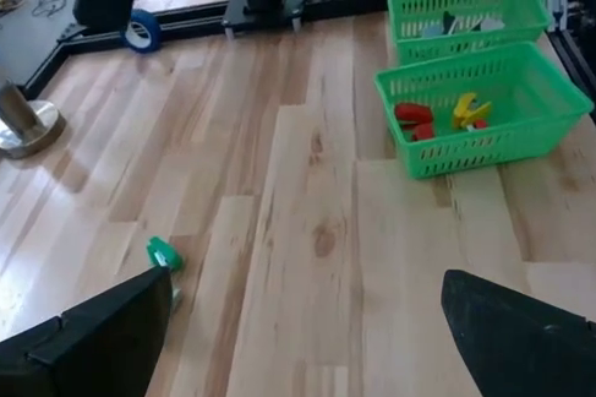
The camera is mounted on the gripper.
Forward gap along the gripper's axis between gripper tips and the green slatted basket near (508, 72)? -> ~13 in
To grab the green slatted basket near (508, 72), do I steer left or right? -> right
